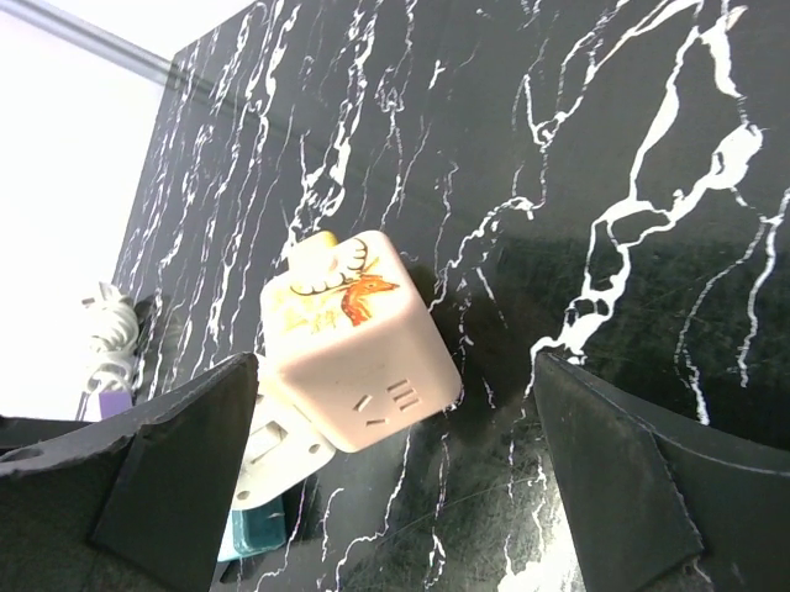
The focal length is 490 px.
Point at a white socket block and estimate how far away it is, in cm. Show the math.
Pixel: (358, 357)
Edge pixels: (271, 375), (422, 300)
Size in the image = sqrt((422 - 271)**2 + (375 - 300)**2) = 169 px
True size ~ 5.5 cm
Distance = focal length * true size / size in the image = 490 * 5.5 / 169 = 15.9 cm
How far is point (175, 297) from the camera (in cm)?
48.8
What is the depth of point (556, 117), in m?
0.20
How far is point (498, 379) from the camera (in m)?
0.20
